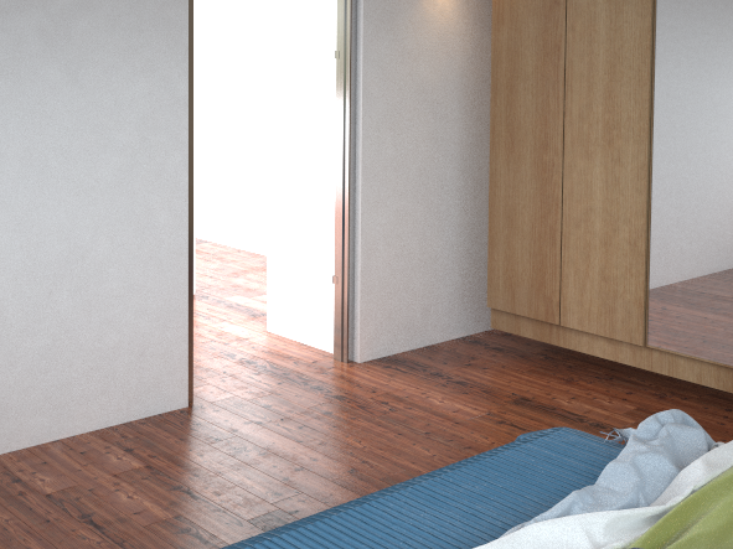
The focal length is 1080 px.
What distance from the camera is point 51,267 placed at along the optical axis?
4.04m

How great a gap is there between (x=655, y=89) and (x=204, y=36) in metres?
4.28

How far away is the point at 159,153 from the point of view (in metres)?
4.26

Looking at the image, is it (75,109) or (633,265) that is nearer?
(75,109)

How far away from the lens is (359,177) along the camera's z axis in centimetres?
502

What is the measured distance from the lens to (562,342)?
507 centimetres

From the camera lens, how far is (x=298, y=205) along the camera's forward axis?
5392mm

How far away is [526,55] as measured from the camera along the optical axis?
492 cm

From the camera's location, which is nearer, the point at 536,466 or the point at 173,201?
the point at 536,466

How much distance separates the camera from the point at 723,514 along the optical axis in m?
2.73

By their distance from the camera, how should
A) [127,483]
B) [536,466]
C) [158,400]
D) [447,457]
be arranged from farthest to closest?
1. [158,400]
2. [447,457]
3. [127,483]
4. [536,466]

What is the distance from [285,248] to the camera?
217 inches

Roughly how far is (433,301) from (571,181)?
1014 millimetres

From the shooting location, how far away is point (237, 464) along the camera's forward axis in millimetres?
3997

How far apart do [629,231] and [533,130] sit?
25.9 inches

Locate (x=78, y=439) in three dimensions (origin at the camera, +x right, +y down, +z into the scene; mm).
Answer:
(-1084, 609, 4203)

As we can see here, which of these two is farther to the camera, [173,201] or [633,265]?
[633,265]

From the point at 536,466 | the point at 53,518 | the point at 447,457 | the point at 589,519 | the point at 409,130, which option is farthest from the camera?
the point at 409,130

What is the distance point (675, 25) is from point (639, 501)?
2212mm

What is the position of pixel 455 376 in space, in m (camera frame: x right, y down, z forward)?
(0.40, 0.45, 5.03)

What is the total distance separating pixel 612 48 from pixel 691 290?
106 cm

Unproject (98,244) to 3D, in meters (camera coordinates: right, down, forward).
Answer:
(-1.02, -0.12, 4.15)

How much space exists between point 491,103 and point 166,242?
1.73 m
